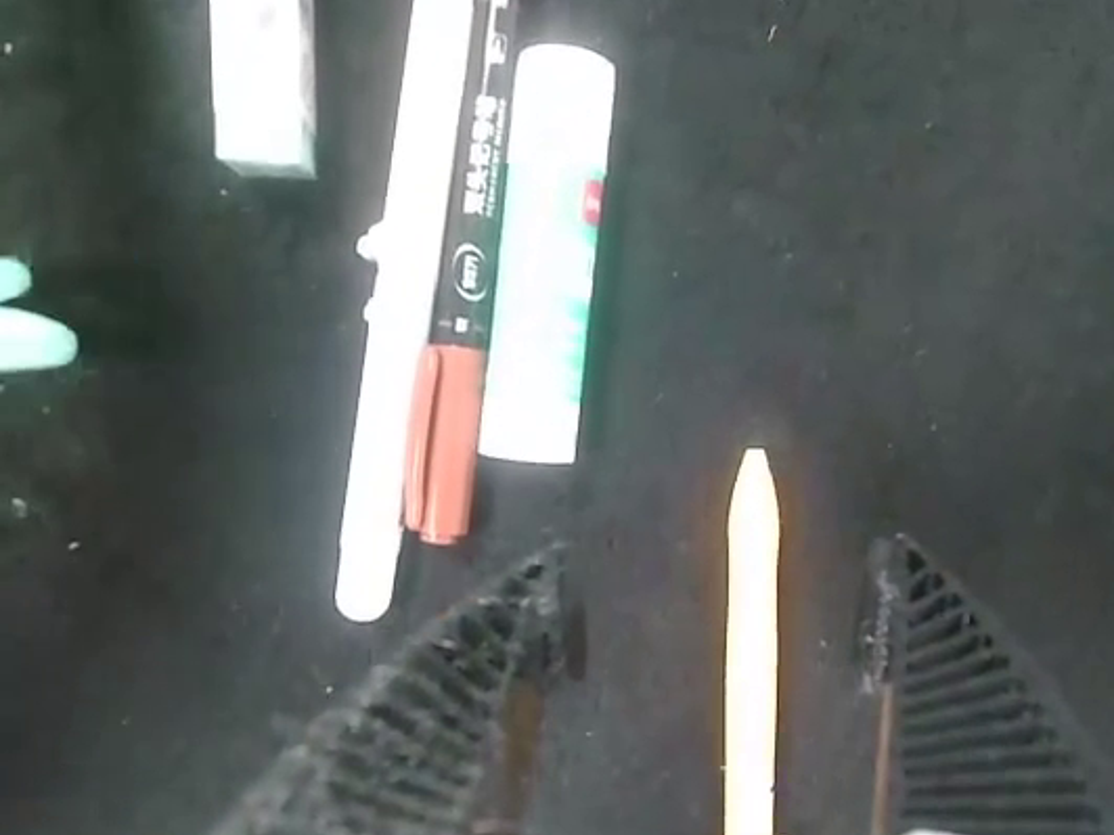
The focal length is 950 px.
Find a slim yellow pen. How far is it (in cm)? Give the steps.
Location: (752, 656)
Opposite edges: (723, 707), (777, 707)
Apparent span = 777 - 723 = 54 px
Real span ≈ 1.2 cm
Distance from the camera = focal length * real span / apparent span = 950 * 1.2 / 54 = 21.1 cm
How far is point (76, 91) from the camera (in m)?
0.19
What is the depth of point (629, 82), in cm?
20.4
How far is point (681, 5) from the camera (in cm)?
20.4
